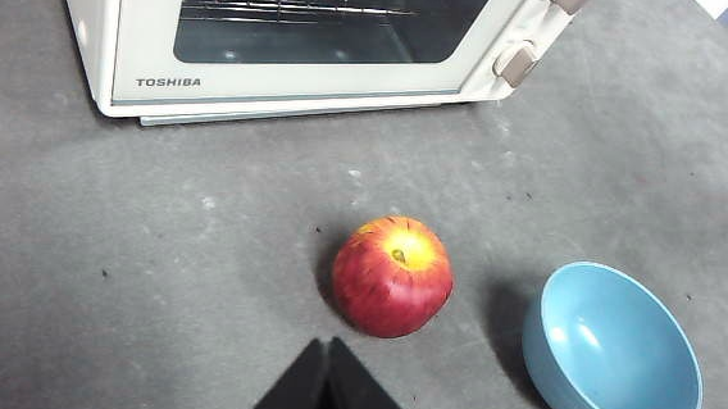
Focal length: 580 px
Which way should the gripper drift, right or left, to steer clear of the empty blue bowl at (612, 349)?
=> left
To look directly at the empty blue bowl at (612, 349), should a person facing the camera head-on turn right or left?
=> left
